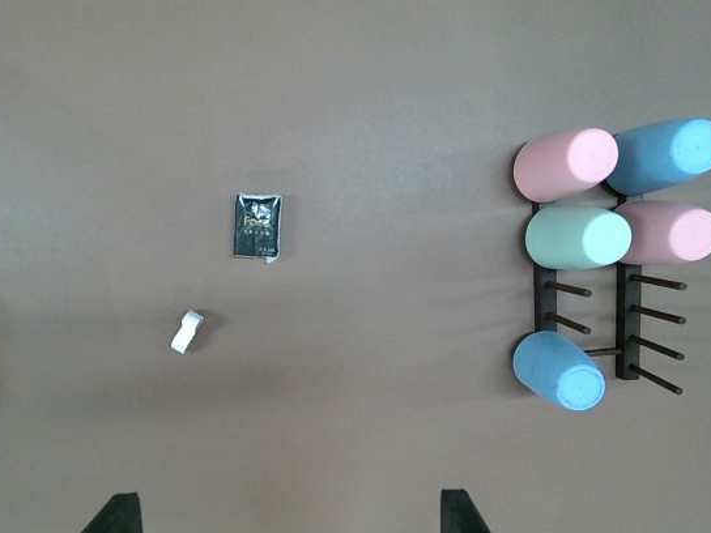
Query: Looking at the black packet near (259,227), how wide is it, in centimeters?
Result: 5.4 cm
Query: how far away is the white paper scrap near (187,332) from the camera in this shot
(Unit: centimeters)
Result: 62.2 cm
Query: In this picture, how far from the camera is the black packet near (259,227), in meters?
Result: 0.603 m
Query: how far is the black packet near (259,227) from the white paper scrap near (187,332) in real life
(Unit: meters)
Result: 0.156 m
